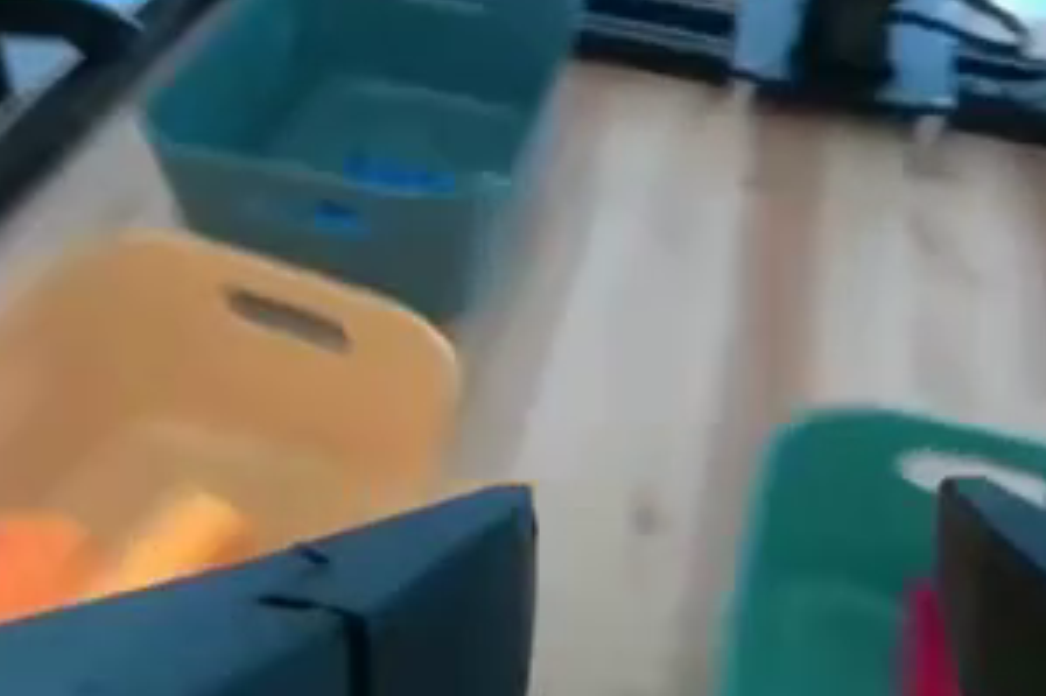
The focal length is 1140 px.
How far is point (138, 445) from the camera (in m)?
0.404
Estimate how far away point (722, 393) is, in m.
0.471
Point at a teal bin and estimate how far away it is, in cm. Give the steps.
Position in the image: (348, 103)
Opposite edges: (191, 47), (533, 159)
Apparent size = √((533 − 191)² + (159 − 47)²) = 360 px
Real size ≈ 16.9 cm
Depth = focal length × real size / apparent size = 1140 × 16.9 / 360 = 53.5 cm
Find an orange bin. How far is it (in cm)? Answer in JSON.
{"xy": [190, 400], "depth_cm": 41.0}
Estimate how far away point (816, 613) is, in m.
0.386
